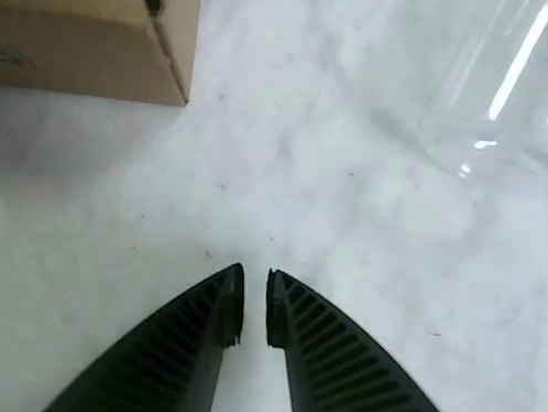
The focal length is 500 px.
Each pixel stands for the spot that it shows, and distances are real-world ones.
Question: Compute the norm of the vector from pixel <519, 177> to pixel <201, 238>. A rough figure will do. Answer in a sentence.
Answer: I'd say 4 inches.

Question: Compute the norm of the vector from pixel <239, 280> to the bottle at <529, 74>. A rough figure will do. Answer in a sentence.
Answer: I'd say 4 inches.

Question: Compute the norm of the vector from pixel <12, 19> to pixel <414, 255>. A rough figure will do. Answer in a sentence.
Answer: I'd say 5 inches.

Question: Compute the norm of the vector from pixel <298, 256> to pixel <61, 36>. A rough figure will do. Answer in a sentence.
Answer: I'd say 3 inches.

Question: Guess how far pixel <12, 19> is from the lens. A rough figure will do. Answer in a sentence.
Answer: It's 4 inches away.

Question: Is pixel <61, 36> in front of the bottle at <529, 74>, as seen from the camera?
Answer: yes

